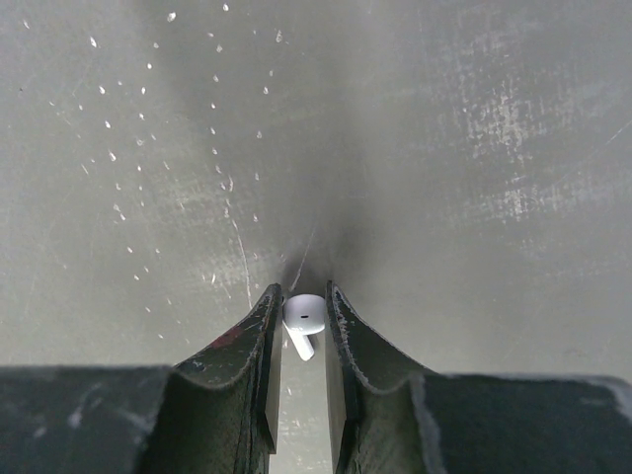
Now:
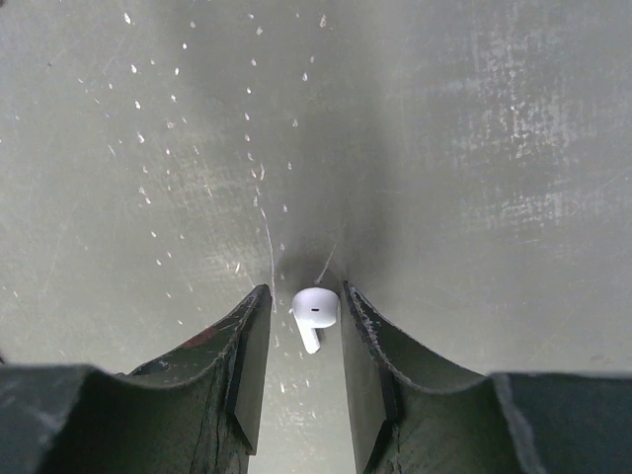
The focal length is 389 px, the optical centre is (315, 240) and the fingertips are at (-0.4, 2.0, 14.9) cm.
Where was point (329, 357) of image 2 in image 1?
[309, 364]
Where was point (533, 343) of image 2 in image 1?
[507, 339]
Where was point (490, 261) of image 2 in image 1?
[457, 260]
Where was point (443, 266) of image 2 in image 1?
[413, 266]
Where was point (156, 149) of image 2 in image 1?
[128, 166]
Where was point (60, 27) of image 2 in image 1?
[29, 53]
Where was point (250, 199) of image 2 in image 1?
[221, 211]
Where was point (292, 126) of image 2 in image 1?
[257, 138]
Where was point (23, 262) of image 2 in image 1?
[2, 284]
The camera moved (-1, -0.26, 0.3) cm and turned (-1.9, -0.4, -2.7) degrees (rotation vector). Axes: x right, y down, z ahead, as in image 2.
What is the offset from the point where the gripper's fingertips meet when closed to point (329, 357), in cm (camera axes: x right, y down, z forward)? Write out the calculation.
Same point in image 1: (309, 364)
Lens distortion: small
Without the rotation = (309, 364) rotated by (1.9, 0.4, 2.7) degrees = (306, 350)
Parallax in x = 306 - 329 = -23 px
Pixels from centre = 306 - 315 = -9 px
Depth = (focal length * move right - pixels from centre * move ahead) / parallax = (389 * (-1) - (-9) * 0.3) / (-23) = (-389 - (-2.7)) / (-23) = -386.3 / (-23) = 16.8 cm
Right of the camera = (x - centre x) * depth / focal length = (329 - 315) * 16.8 / 389 = 0.6 cm
Down from the camera = (y - centre y) * depth / focal length = (357 - 240) * 16.8 / 389 = 5.1 cm
From the fingertips = (right, down, depth) - fingertips = (0.6, 5.1, 16.8) - (-0.4, 2.0, 14.9) = (1.0, 3.1, 1.9) cm
Between the fingers? no
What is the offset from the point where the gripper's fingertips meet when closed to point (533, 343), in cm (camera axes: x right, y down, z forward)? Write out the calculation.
Same point in image 1: (507, 339)
Lens distortion: small
Without the rotation = (507, 339) rotated by (1.9, 0.4, 2.7) degrees = (504, 335)
Parallax in x = 504 - 533 = -29 px
Pixels from centre = 504 - 315 = 189 px
Depth = (focal length * move right - pixels from centre * move ahead) / parallax = (389 * (-1) - 189 * 0.3) / (-29) = (-389 - 56.7) / (-29) = -445.7 / (-29) = 15.4 cm
Right of the camera: about 8.8 cm
Down from the camera: about 4.1 cm
From the fingertips = (right, down, depth) - fingertips = (8.8, 4.1, 15.4) - (-0.4, 2.0, 14.9) = (9.2, 2.1, 0.5) cm
Between the fingers? no
